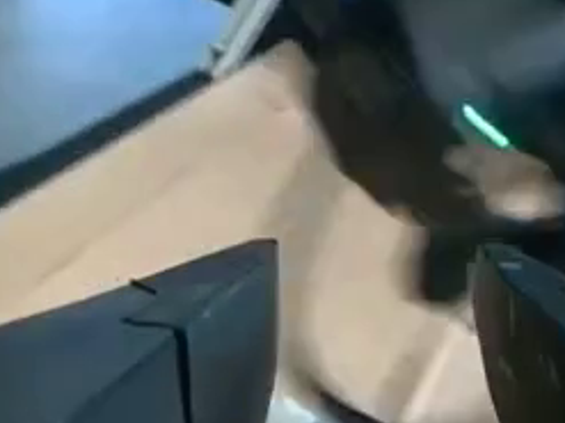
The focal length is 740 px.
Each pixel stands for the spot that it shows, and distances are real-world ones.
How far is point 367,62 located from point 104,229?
9.71 inches

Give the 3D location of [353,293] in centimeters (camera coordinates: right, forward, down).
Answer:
(3.9, 40.6, 4.4)

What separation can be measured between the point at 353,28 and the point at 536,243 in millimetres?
83

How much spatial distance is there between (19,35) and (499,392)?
1933 mm

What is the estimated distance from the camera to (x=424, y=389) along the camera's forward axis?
367 millimetres

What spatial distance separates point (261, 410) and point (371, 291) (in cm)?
32.2

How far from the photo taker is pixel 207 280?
8.8cm

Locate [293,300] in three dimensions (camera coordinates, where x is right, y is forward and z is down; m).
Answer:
(0.007, 0.391, 0.045)

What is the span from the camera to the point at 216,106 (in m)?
0.514

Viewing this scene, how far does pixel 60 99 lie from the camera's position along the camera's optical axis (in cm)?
48.4

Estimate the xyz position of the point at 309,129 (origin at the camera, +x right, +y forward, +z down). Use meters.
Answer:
(0.020, 0.519, -0.058)

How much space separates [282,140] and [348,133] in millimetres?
301

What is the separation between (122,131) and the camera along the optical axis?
0.465m

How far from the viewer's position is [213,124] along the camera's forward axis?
496 millimetres

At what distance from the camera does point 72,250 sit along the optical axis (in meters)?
0.382

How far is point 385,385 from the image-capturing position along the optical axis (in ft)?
1.193

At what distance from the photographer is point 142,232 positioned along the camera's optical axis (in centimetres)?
40.4

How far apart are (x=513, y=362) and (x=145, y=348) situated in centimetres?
4.9
